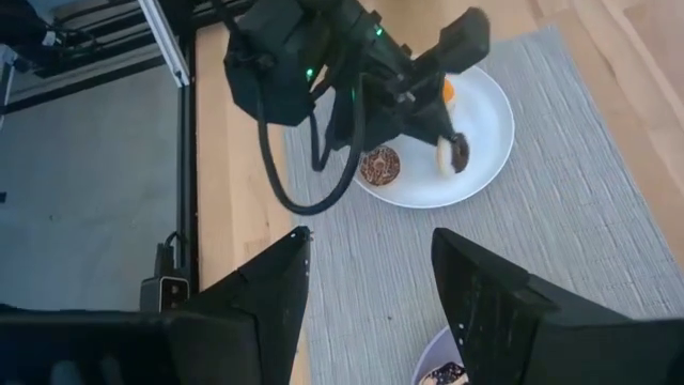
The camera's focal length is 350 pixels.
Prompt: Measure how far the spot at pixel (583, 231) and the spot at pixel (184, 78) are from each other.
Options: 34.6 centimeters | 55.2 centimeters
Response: 55.2 centimeters

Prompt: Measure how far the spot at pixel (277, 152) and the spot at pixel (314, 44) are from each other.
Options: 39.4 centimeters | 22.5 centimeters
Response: 22.5 centimeters

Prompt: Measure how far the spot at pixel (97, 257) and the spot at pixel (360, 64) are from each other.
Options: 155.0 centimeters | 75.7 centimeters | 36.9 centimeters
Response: 155.0 centimeters

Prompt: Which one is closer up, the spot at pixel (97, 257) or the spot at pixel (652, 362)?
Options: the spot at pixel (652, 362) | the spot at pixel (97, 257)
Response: the spot at pixel (652, 362)

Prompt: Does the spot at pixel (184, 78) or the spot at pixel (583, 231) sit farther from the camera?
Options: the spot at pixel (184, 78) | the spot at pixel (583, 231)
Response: the spot at pixel (184, 78)

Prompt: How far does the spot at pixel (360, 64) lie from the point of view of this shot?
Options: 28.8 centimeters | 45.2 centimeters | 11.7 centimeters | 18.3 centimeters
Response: 28.8 centimeters

